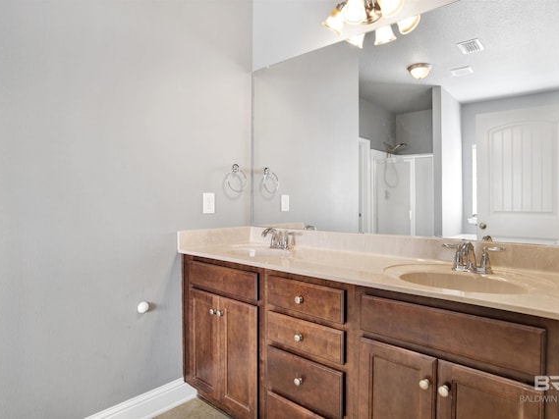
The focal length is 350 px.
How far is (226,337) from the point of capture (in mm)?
1719

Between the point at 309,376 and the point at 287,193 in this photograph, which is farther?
the point at 287,193

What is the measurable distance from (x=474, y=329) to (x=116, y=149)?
1.68 meters

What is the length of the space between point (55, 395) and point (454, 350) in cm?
165

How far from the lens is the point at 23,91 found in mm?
1476

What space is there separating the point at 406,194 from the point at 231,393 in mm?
1288

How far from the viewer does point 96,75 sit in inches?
66.4

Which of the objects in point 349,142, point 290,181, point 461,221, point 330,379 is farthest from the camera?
point 290,181

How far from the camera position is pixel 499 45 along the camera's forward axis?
1.42 metres

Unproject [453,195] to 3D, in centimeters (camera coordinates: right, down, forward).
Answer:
(78, -6, 157)

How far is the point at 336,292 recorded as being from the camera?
128 centimetres

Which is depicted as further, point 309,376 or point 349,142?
point 349,142

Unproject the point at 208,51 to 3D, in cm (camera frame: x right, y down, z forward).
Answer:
(-43, -96, 215)

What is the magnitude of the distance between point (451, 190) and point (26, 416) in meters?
2.07

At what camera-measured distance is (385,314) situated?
115cm

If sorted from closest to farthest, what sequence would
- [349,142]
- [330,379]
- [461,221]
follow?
[330,379]
[461,221]
[349,142]

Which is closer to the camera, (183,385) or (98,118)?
(98,118)

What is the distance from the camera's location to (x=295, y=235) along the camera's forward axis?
2.13 m

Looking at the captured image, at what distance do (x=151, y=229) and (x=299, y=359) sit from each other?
3.38 ft

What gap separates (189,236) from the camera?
6.69 ft

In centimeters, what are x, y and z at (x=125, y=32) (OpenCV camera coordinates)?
(-78, -89, 179)

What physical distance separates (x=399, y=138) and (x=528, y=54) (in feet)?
1.94

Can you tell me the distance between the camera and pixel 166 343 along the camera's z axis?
6.41 ft
